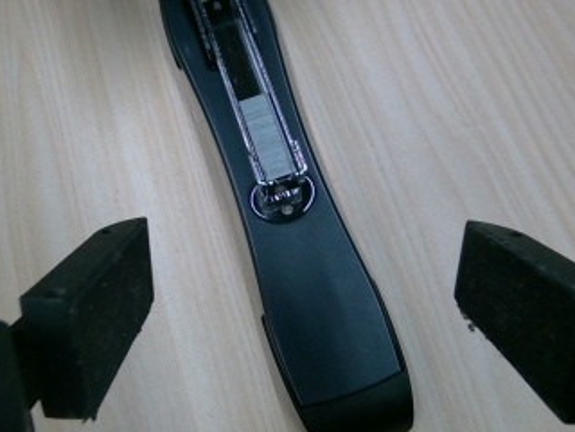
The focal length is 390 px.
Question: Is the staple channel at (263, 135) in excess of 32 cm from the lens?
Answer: Nope

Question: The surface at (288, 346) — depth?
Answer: ~15.6 cm

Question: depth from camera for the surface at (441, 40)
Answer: ~20.1 cm

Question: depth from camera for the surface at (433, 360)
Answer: ~16.9 cm

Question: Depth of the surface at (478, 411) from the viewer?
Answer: ~16.5 cm

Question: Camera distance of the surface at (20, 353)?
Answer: ~6.3 cm

